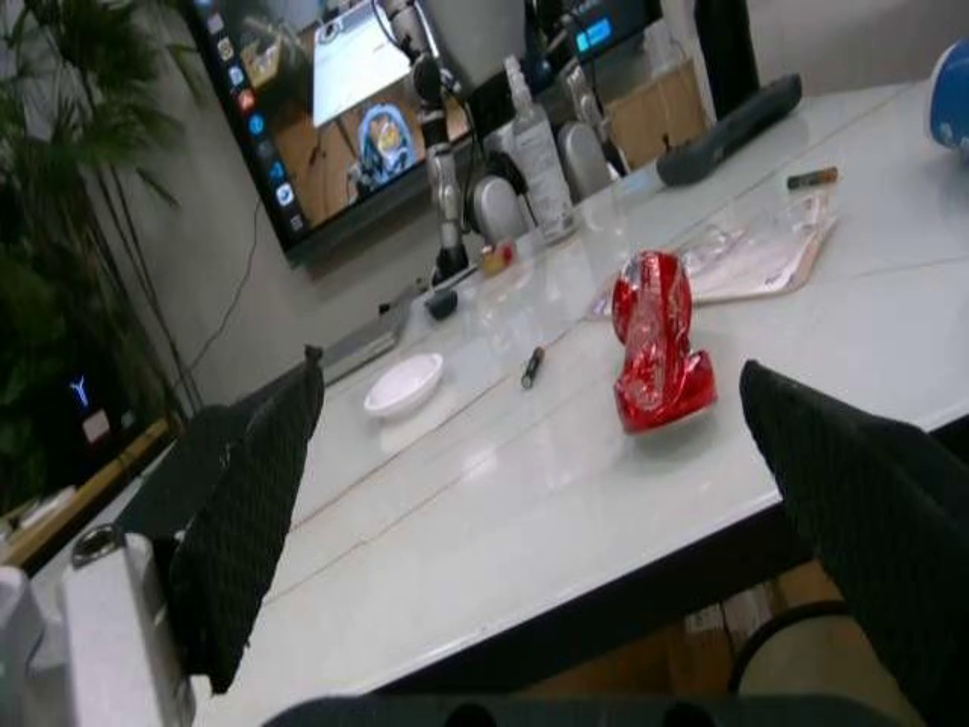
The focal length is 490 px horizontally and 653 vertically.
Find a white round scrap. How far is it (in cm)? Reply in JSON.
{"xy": [403, 383], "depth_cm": 55.2}
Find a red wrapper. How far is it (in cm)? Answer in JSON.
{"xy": [659, 341], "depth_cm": 29.5}
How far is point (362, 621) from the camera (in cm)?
29.6
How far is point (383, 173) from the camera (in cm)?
236.0
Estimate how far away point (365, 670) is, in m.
0.264
